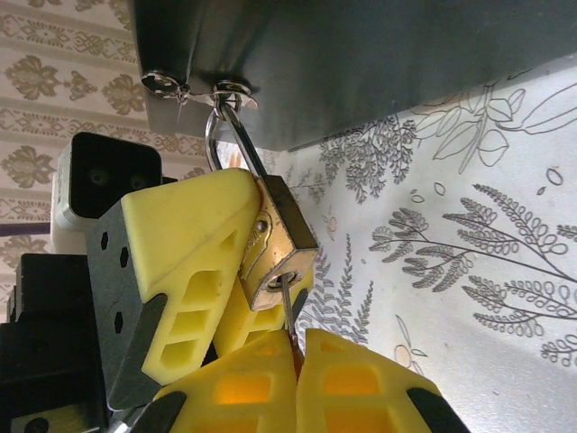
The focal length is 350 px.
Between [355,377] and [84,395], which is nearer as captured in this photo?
[355,377]

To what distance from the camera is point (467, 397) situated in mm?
94

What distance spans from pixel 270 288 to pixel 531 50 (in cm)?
8.4

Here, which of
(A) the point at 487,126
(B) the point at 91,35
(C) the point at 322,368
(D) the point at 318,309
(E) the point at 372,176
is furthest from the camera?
(B) the point at 91,35

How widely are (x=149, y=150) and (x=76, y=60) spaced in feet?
1.739

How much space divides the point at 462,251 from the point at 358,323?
6.2 centimetres

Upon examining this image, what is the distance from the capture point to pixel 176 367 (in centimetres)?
10.2

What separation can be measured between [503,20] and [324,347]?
77 mm

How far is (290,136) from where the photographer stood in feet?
0.599

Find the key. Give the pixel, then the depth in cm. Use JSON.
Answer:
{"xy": [287, 302], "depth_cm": 10.1}

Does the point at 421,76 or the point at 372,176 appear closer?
the point at 421,76

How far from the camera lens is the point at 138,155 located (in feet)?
0.575

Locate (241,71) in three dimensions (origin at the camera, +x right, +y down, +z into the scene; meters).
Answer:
(-0.015, -0.043, 0.106)

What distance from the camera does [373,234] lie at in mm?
142

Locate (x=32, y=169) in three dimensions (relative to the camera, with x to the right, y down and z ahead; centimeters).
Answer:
(-42.3, -7.7, 56.9)

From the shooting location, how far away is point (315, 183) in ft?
0.655

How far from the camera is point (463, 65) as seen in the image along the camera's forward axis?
3.42 inches

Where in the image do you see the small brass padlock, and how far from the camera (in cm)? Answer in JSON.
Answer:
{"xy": [281, 237], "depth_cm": 9.0}

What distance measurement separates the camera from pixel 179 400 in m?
0.061
